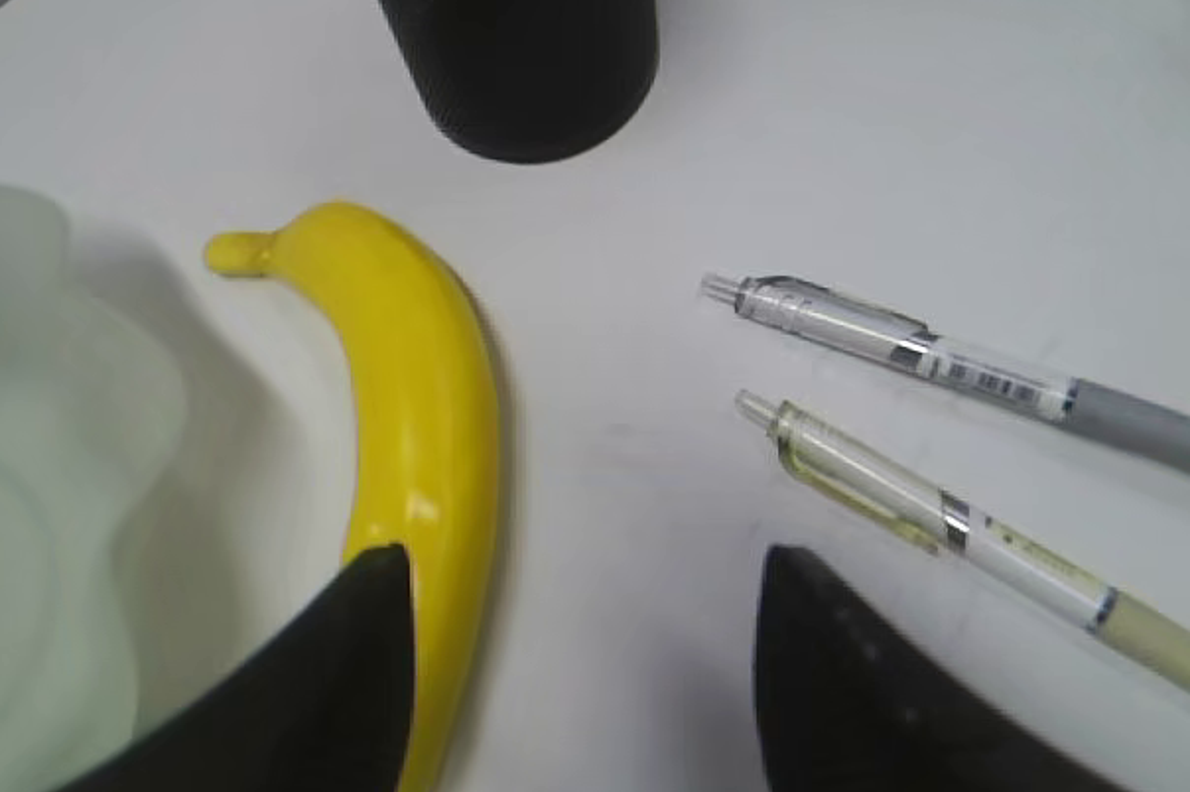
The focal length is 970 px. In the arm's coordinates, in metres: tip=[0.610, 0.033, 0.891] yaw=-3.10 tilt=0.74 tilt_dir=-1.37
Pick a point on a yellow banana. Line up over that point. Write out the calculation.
Yellow banana: at (420, 414)
Spot straight below the gripper: (644, 680)
Offset right in the picture ≈ -0.052 m
Offset up in the picture ≈ 0.059 m
Picture right, in the arm's axes = (cos(yaw), sin(yaw)) = (cos(-3.10), sin(-3.10)) = (-0.999, -0.042)
Picture up, in the arm's axes = (-sin(yaw), cos(yaw)) = (0.042, -0.999)
Move = offset right * picture right + offset up * picture up = -0.052 * (-0.999, -0.042) + 0.059 * (0.042, -0.999) = (0.054, -0.057) m
Goal = tip + move = (0.610, 0.033) + (0.054, -0.057) = (0.664, -0.024) m
Distance to move = sqrt(0.054^2 + (-0.057)^2) = 0.079 m
Lined up to begin with (within 0.02 m)? 0.079 >= 0.02, so no
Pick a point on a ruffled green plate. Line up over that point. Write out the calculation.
Ruffled green plate: at (28, 513)
Spot straight below the gripper: (644, 680)
Offset right in the picture ≈ -0.167 m
Offset up in the picture ≈ 0.043 m
Picture right, in the arm's axes = (cos(yaw), sin(yaw)) = (cos(-3.10), sin(-3.10)) = (-0.999, -0.042)
Picture up, in the arm's axes = (-sin(yaw), cos(yaw)) = (0.042, -0.999)
Move = offset right * picture right + offset up * picture up = -0.167 * (-0.999, -0.042) + 0.043 * (0.042, -0.999) = (0.169, -0.036) m
Goal = tip + move = (0.610, 0.033) + (0.169, -0.036) = (0.779, -0.003) m
Distance to move = sqrt(0.169^2 + (-0.036)^2) = 0.173 m
Lined up to begin with (within 0.02 m)? 0.173 >= 0.02, so no
